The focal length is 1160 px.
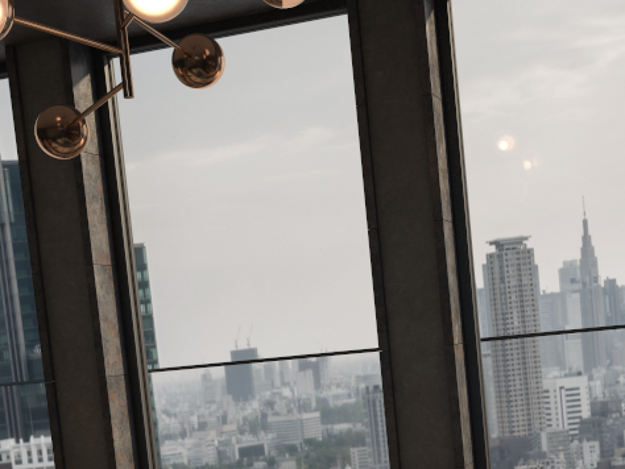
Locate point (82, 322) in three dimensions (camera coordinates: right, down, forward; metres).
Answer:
(-1.24, 0.47, 6.35)

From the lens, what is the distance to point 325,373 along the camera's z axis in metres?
6.16

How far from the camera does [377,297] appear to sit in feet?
18.9

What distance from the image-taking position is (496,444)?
5831mm

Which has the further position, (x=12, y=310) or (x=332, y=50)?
(x=12, y=310)

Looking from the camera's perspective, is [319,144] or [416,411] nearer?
[416,411]

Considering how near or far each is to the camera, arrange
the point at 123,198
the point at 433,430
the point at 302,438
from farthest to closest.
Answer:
the point at 123,198 > the point at 302,438 > the point at 433,430

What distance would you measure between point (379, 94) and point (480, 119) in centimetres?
53

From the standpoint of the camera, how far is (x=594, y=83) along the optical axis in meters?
5.79

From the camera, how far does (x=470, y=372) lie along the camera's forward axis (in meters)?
5.86

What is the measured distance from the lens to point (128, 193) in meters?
6.59

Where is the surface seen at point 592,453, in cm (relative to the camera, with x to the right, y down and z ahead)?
(139, 108, 567)

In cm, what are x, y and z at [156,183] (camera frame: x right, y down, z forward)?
(-85, -27, 654)

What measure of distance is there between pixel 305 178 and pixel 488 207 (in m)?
0.99

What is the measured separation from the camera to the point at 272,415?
6.24 m

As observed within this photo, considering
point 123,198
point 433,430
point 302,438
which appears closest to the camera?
point 433,430

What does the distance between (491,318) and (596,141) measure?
0.99 meters

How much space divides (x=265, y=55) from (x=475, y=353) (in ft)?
6.29

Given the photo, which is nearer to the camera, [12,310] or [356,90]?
[356,90]

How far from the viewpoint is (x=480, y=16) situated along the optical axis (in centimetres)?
600

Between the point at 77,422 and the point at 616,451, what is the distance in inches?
113

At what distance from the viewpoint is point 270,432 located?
6238 mm

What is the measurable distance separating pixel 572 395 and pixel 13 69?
3.42 meters
